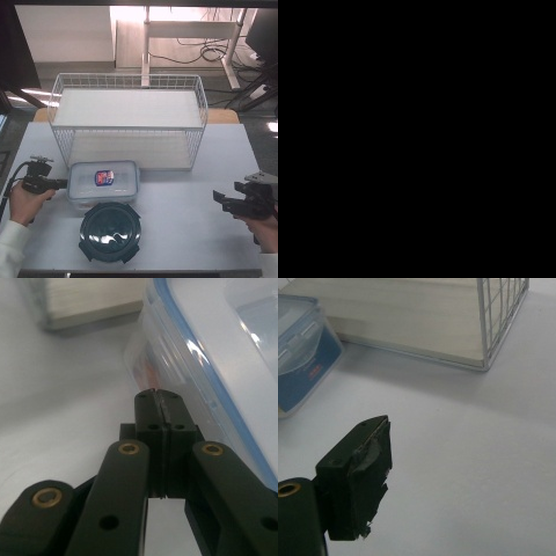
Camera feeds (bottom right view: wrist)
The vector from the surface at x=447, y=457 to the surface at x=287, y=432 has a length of 7 inches.
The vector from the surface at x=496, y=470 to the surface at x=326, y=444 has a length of 6 inches.
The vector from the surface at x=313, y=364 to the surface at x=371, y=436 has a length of 9 inches.
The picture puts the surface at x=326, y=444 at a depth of 10 inches.
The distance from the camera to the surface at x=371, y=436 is 3 inches.
